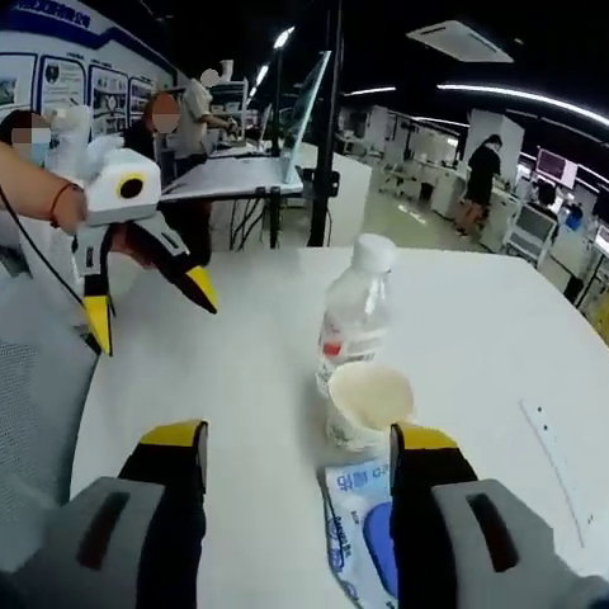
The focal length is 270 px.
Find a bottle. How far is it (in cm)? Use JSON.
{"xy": [357, 307], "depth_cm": 20.4}
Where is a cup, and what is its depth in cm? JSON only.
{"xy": [368, 393], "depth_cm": 20.2}
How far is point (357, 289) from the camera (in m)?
0.202
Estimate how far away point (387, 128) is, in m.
4.277
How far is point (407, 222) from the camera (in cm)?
306.2
